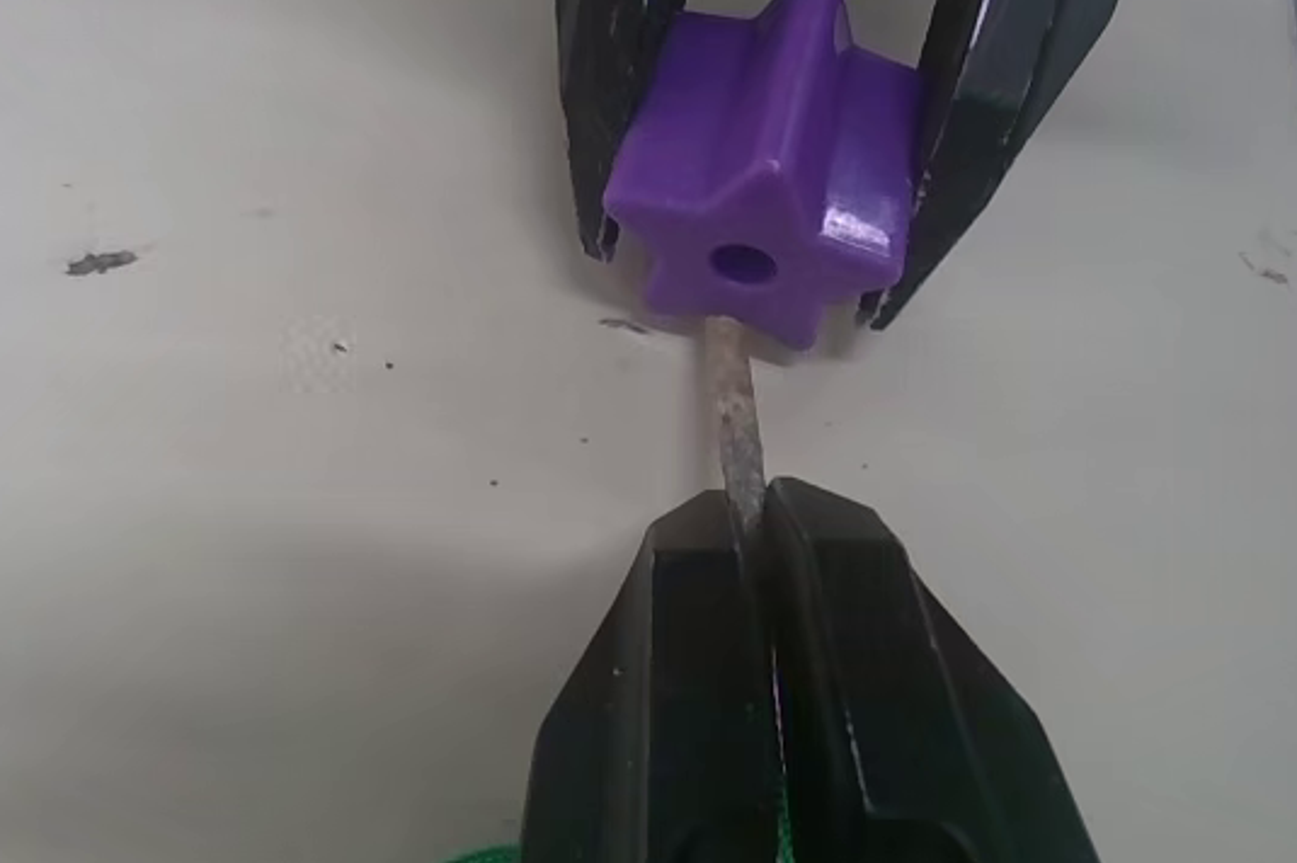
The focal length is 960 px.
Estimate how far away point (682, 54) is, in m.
0.10
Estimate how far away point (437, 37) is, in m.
0.13
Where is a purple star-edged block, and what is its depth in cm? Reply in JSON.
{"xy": [769, 163], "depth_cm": 9.1}
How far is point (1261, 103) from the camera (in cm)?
14.9
